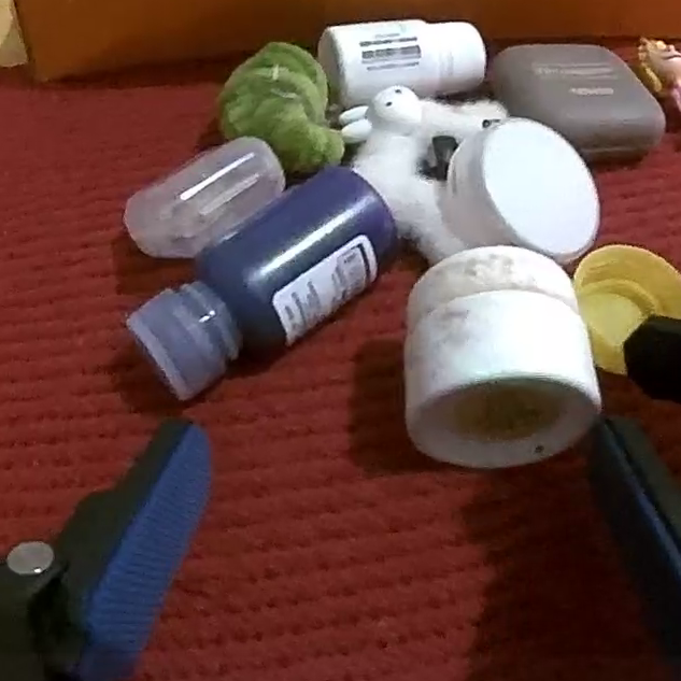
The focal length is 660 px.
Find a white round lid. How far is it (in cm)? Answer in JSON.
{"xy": [534, 188], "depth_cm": 16.1}
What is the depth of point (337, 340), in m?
0.153
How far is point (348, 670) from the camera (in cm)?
10.3
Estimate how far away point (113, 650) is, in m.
0.065
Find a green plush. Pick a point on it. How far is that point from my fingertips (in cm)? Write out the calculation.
Where the fingertips would meet: at (398, 426), depth: about 13.1 cm
Green plush: at (281, 102), depth: about 17.5 cm
Ahead = object depth - fingertip depth = 17.5 - 13.1 = 4.4 cm
Right of the fingertips: about -3.2 cm
Down from the fingertips: about -7.6 cm
Distance = sqrt(ahead^2 + right^2 + down^2) = sqrt(4.4^2 + (-3.2)^2 + (-7.6)^2) = 9.3 cm
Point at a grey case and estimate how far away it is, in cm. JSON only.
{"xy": [577, 102], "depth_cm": 19.4}
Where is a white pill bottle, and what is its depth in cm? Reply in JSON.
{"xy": [405, 56], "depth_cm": 19.3}
